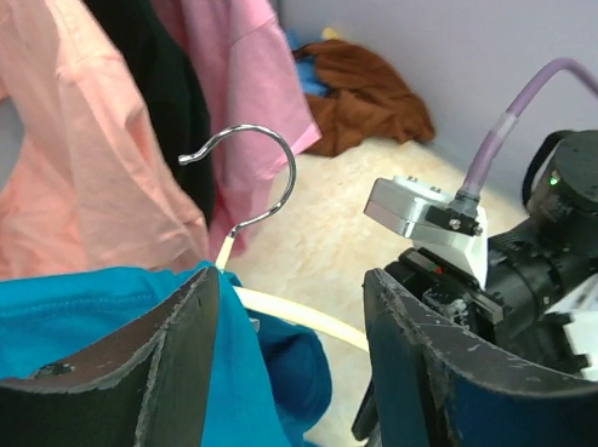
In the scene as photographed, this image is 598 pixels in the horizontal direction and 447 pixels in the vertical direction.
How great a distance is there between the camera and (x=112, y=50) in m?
0.32

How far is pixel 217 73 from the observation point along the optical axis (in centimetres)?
49.5

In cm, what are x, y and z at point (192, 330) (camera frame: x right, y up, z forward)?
(-2.5, -2.5, 11.2)

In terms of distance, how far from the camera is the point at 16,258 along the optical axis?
2.248 feet

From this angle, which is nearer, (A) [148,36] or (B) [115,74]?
(B) [115,74]

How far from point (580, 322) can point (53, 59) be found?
43.4 centimetres

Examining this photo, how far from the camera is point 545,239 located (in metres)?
0.29

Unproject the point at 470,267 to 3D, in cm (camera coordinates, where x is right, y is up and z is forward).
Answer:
(9.5, -2.4, 26.5)

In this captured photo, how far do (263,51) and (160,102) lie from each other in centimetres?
11.3

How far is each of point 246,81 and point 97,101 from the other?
174mm

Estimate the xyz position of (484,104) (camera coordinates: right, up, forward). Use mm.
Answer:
(304, 195, 778)

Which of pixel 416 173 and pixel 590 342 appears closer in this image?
pixel 590 342

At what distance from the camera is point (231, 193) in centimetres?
65.1

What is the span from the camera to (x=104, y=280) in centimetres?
21.0

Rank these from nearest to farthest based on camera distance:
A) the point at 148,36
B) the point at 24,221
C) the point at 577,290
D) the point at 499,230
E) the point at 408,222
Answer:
the point at 408,222
the point at 577,290
the point at 148,36
the point at 24,221
the point at 499,230

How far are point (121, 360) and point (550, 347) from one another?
328 millimetres

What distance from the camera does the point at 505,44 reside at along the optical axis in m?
0.69

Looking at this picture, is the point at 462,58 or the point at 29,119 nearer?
the point at 29,119

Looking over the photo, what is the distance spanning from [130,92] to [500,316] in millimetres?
279

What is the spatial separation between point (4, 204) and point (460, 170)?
74.6cm

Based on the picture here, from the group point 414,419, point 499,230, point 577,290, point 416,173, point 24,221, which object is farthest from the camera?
point 416,173

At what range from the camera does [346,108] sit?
82.0 cm

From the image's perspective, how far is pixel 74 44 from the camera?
12.21 inches
